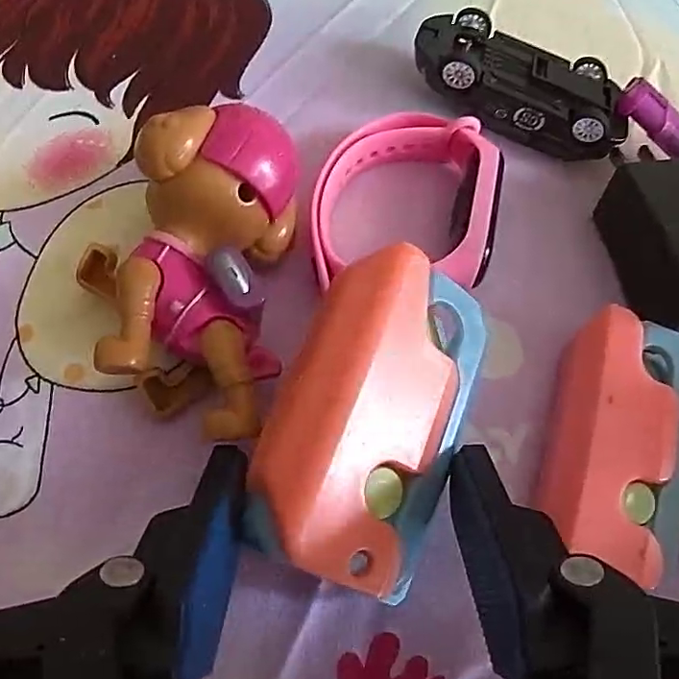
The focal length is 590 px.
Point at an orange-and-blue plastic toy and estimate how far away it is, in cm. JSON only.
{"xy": [362, 410], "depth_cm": 10.8}
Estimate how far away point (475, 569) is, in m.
0.096
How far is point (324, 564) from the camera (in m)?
0.101
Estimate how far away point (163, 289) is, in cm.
12.7
